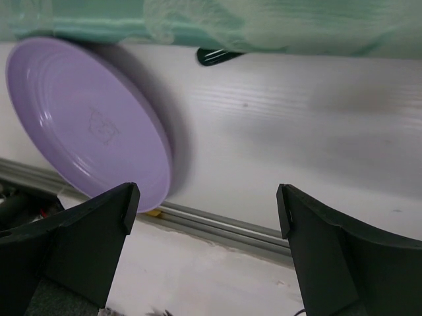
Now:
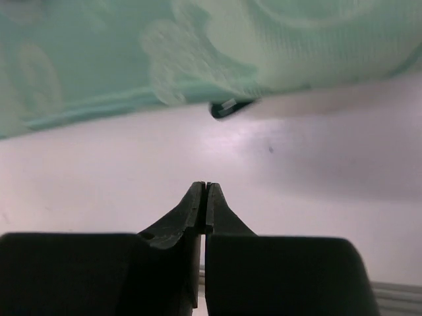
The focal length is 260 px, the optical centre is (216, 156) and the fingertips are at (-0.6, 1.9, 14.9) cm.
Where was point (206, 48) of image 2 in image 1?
out of view
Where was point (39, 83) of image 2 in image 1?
out of view
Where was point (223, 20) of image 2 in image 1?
out of view
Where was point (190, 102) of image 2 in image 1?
[179, 43]
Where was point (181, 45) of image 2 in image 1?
out of view
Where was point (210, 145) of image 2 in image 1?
[192, 90]
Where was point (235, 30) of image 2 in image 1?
out of view
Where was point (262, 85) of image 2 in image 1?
[247, 41]
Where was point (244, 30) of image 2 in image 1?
out of view
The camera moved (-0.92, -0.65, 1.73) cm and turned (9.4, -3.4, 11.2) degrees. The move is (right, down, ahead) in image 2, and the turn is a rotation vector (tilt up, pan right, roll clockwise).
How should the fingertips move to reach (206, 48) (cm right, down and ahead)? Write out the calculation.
Same point in image 1: out of view, so can't triangulate
Depth by eye ≈ 14.4 cm
Right of the camera = (x - centre x) * depth / focal length = (206 - 216) * 14.4 / 260 = -0.6 cm
Down from the camera = (y - centre y) * depth / focal length = (48 - 156) * 14.4 / 260 = -6.0 cm
Offset = (right, down, depth) - fingertips = (-0.6, -6.0, 14.4) - (-0.6, 1.9, 14.9) = (0.0, -7.9, -0.5) cm
Between the fingers? no
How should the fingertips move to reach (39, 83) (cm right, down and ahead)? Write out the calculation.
Same point in image 1: out of view, so can't triangulate
Depth by eye ≈ 20.3 cm
Right of the camera ≈ -14.0 cm
Down from the camera ≈ -5.8 cm
Offset = (right, down, depth) - fingertips = (-14.0, -5.8, 20.3) - (-0.6, 1.9, 14.9) = (-13.4, -7.7, 5.4) cm
Between the fingers? no
